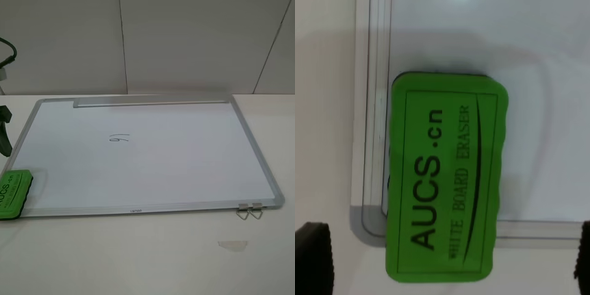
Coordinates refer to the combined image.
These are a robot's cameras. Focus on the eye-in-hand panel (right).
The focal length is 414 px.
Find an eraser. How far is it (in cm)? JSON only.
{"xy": [443, 179], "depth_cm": 20.7}
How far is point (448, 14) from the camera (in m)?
0.214
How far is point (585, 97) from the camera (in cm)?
23.5
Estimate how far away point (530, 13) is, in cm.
21.9
